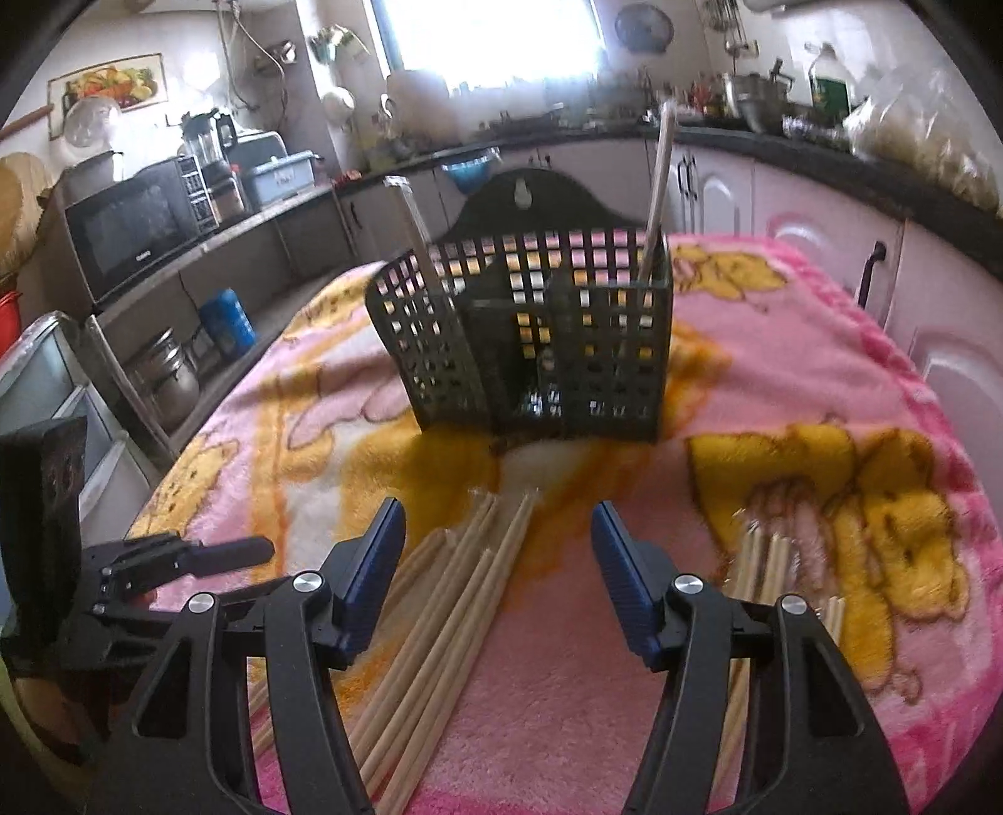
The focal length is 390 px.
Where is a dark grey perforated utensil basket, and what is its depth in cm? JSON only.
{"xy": [590, 340], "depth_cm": 19.4}
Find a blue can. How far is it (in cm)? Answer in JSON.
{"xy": [224, 318], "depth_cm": 84.3}
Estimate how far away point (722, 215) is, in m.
0.696
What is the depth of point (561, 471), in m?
0.221
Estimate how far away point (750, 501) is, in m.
0.178
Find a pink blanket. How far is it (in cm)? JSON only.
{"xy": [795, 417], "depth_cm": 20.7}
